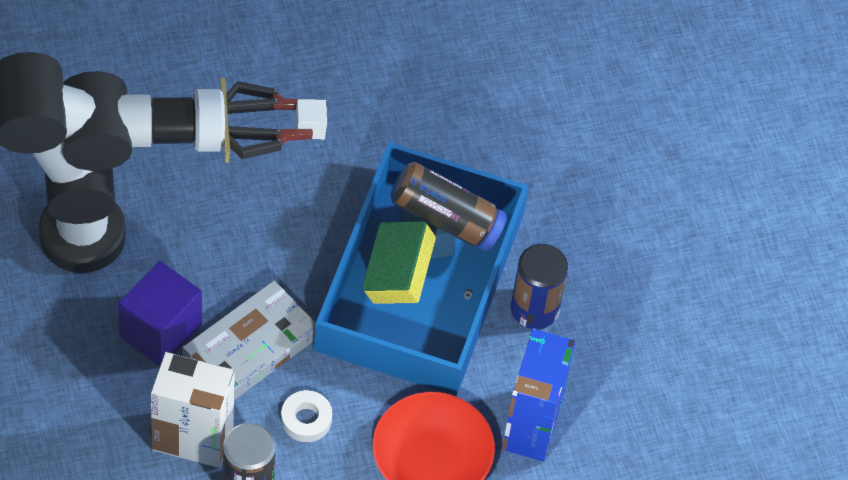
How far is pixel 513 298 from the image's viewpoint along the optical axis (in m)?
4.118

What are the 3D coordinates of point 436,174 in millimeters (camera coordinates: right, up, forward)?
(17, 87, 4091)

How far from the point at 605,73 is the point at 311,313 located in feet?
1.880

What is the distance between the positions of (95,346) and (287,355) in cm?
25.5

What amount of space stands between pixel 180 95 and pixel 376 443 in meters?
0.616

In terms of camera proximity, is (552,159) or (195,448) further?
(552,159)

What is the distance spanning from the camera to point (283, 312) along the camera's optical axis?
4.094m

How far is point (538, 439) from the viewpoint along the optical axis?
3992 mm

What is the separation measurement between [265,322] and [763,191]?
0.728 meters

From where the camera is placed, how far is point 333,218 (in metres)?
4.208

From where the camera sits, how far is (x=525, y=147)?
428.7 centimetres

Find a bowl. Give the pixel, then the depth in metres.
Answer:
(433,440), 4.041 metres

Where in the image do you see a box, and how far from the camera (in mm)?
[255,337], 4072 mm

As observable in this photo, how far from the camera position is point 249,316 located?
13.410 ft

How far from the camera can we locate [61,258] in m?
4.114

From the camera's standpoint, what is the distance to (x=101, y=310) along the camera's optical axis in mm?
4113

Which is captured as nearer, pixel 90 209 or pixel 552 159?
pixel 90 209

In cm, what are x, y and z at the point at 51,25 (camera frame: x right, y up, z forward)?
(-52.4, 30.1, 434.0)
